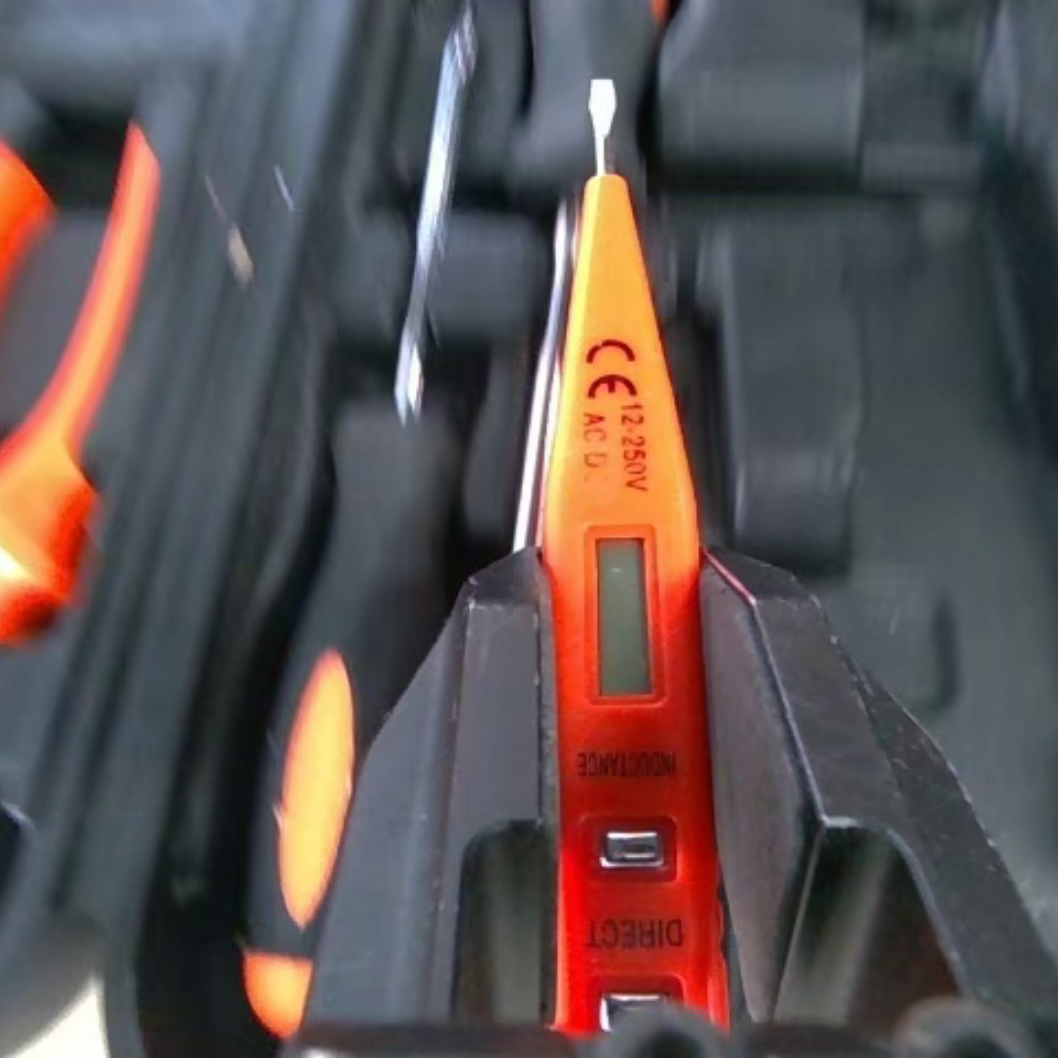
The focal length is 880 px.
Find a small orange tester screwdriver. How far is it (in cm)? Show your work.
Location: (607, 466)
Opposite edges: (616, 172), (639, 992)
Apparent size = √((639 - 616)² + (992 - 172)²) = 820 px
Real size ≈ 9.1 cm
Depth = focal length × real size / apparent size = 880 × 9.1 / 820 = 9.8 cm
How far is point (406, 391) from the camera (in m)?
0.14
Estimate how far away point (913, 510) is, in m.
0.14
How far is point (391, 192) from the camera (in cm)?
15.7
